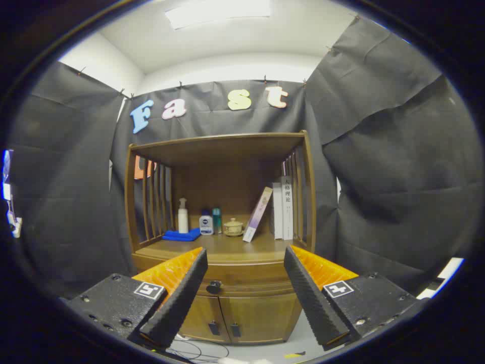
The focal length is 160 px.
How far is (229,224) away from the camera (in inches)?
25.98

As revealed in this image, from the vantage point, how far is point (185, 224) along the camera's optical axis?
0.689 metres

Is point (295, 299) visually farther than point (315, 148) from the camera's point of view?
No

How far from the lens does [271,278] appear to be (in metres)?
0.362

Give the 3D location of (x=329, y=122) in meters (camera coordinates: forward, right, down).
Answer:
(0.925, 0.593, -0.474)

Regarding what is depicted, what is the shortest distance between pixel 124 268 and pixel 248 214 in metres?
1.300

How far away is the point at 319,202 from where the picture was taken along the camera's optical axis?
99.3 centimetres

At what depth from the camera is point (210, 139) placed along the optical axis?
1.435 feet

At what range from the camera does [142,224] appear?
3.383 ft

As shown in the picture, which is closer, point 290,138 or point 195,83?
point 290,138

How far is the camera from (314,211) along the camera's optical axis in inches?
14.89

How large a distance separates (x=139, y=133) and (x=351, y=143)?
5.160 feet

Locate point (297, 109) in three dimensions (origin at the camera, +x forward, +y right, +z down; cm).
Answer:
(112.2, 43.2, -66.6)

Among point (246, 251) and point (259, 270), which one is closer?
point (259, 270)

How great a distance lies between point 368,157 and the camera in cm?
63.3

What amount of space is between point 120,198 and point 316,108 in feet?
5.782

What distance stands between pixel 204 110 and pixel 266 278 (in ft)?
4.281
